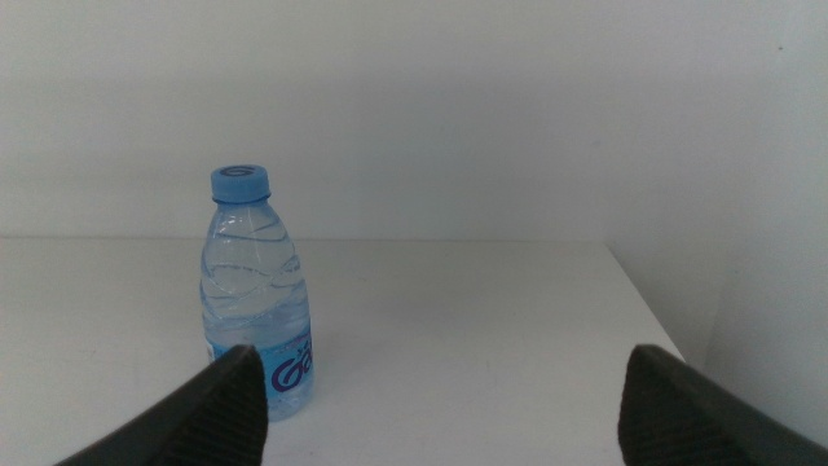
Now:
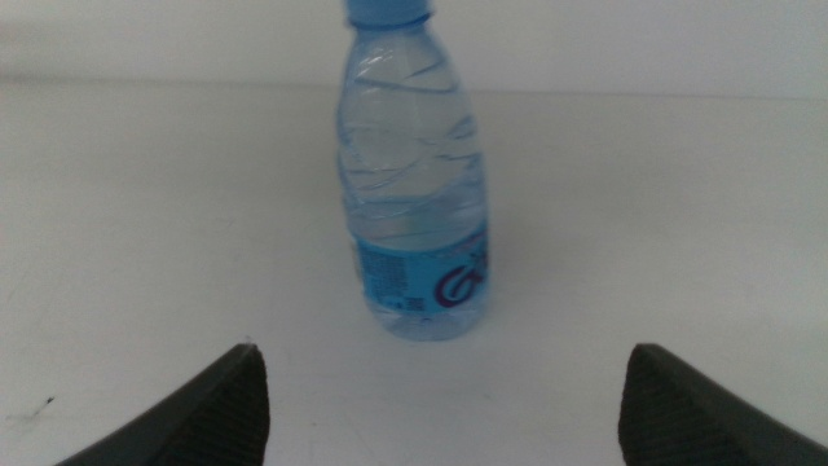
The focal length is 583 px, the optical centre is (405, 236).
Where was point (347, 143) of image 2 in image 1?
[208, 276]
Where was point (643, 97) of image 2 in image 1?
[425, 241]
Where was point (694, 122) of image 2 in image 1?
[458, 258]
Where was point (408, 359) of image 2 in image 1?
hidden
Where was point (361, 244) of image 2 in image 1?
[216, 348]
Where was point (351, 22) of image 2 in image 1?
[213, 200]
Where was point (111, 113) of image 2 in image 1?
out of view
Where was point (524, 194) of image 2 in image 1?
[339, 313]
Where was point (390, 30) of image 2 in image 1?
[240, 205]
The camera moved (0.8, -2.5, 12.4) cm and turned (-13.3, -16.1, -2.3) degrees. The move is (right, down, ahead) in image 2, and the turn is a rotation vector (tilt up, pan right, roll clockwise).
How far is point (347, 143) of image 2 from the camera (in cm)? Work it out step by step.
Match in image 1: (208, 276)
Lens distortion: small
Corrected for the turn = (208, 276) rotated by (13.3, 16.1, 2.3) degrees = (379, 136)
Shift in x = 379 − 347 = 32 px
Pixels from centre = 379 − 405 = -26 px
Depth = (focal length × move right − pixels from centre × move ahead) / shift = (583 × 0.8 − (-26) × 12.4) / 32 = (466.4 − (-322.4)) / 32 = 788.8 / 32 = 24.6 cm
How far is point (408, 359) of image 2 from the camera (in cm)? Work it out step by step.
Match in image 1: hidden, so can't triangulate
Depth ≈ 27.7 cm
